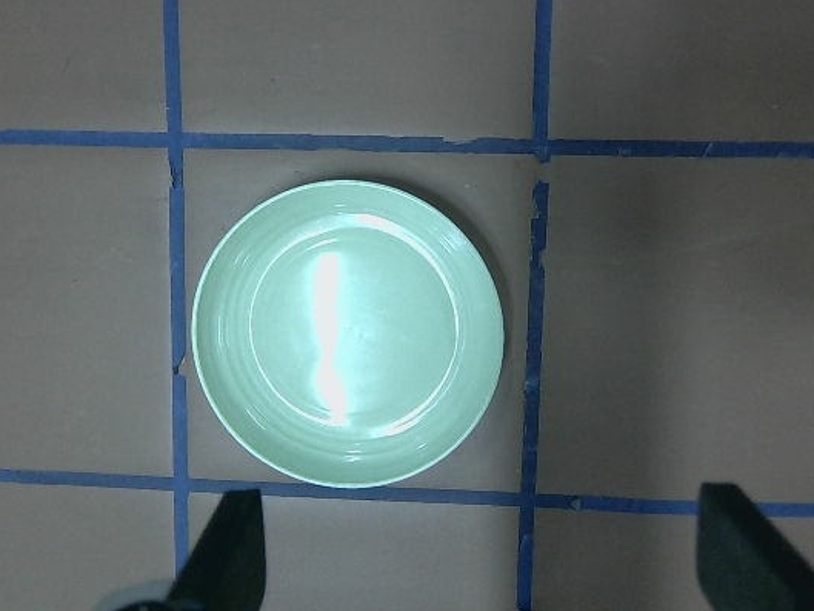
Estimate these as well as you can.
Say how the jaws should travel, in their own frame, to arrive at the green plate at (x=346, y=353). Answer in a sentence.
Move 0.062 meters left, 0.049 meters down and 0.320 meters forward.
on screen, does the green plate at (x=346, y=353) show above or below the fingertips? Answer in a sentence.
In the photo, the green plate at (x=346, y=353) is above the fingertips.
